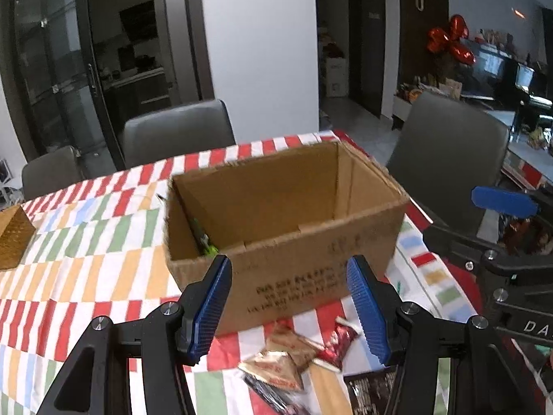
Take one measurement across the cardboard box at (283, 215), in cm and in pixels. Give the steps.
Physical size ~ 19.7 cm
Edges: (269, 154), (306, 310)
Apparent size = sqrt((306 - 269)**2 + (310 - 154)**2) = 160 px
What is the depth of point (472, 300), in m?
0.267
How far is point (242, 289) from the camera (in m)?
0.215
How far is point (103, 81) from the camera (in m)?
2.596
